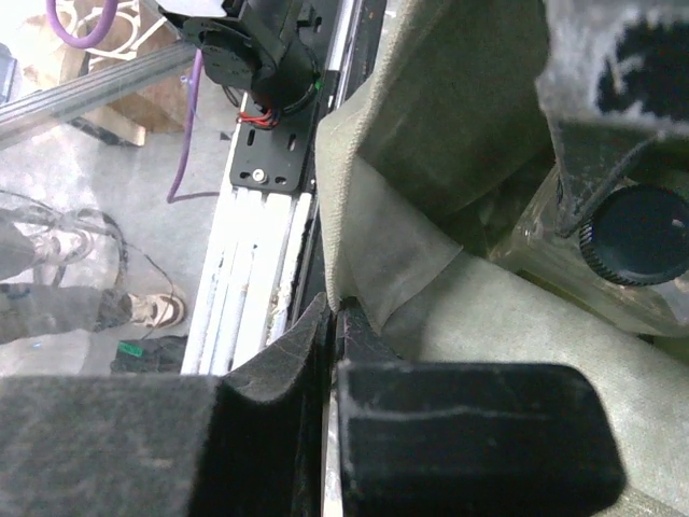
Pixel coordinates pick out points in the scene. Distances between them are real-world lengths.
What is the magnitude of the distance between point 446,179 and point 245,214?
0.23 metres

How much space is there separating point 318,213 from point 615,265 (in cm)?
26.0

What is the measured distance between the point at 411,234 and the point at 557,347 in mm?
64

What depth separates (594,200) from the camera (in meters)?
0.12

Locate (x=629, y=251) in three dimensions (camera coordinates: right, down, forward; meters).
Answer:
(0.094, -0.001, 0.143)

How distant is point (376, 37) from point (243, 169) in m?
0.17

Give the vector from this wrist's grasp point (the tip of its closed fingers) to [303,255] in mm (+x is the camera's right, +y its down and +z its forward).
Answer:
(-40, -17, 221)

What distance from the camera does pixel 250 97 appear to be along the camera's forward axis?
382 mm

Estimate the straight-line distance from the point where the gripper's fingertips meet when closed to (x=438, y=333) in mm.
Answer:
38

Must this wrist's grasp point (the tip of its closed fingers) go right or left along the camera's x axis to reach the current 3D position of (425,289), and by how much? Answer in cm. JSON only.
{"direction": "right", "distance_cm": 3.2}

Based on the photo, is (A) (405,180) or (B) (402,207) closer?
(B) (402,207)

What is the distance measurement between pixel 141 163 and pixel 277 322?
115.2 cm

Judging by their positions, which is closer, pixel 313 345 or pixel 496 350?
pixel 313 345

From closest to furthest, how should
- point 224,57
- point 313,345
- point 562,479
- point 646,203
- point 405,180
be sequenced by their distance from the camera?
1. point 562,479
2. point 313,345
3. point 646,203
4. point 405,180
5. point 224,57

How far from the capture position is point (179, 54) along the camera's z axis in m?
0.88

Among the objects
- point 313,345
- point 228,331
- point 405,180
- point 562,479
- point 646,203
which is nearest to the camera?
point 562,479

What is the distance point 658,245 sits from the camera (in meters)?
0.14

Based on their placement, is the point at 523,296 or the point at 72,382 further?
the point at 523,296

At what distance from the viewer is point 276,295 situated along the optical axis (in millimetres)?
370

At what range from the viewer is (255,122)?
0.38 metres

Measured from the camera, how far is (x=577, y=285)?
6.88 inches

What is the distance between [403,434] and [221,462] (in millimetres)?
14

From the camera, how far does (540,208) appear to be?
170 millimetres

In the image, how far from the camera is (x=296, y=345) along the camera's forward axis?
97 millimetres

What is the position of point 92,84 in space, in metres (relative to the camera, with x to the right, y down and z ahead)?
(-0.458, -0.300, 0.736)

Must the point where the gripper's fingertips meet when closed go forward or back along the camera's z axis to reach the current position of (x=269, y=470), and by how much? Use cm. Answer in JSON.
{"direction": "back", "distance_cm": 11.4}

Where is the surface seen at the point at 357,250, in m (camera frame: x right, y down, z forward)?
(0.002, -0.002, 0.146)
